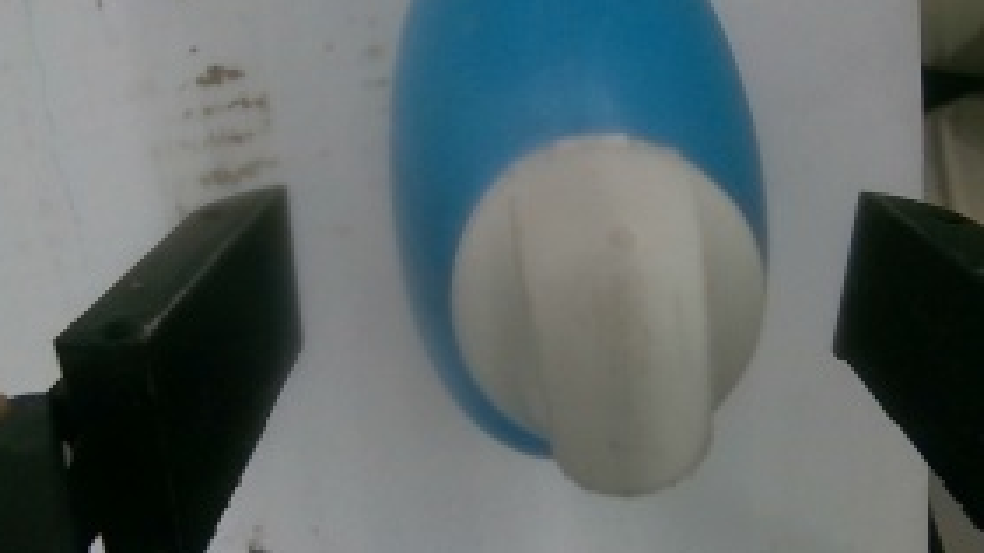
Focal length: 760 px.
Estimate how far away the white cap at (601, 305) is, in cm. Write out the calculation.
Physical size ≈ 3.1 cm
Opposite edges: (540, 433), (674, 155)
Apparent size = sqrt((674 - 540)^2 + (433 - 155)^2) = 309 px
Depth = focal length * physical size / apparent size = 760 * 3.1 / 309 = 7.6 cm
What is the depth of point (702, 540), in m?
0.289
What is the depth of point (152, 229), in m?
0.271
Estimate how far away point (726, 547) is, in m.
0.290
